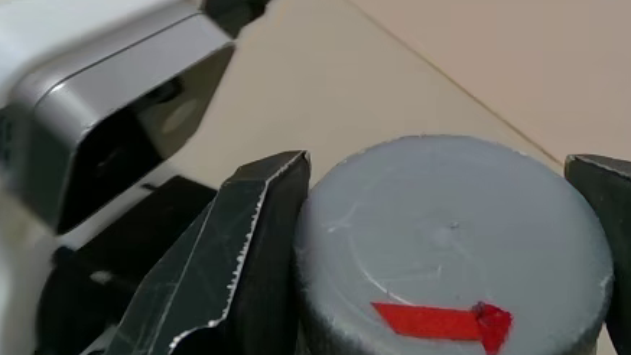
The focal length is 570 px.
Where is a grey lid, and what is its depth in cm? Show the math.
Pixel: (438, 221)
Opposite edges: (299, 276), (611, 276)
Apparent size = 611 − 299 = 312 px
Actual size ≈ 4.2 cm
Depth = focal length × actual size / apparent size = 570 × 4.2 / 312 = 7.7 cm
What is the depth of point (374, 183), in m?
0.09
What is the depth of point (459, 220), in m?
0.08
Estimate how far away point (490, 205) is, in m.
0.09
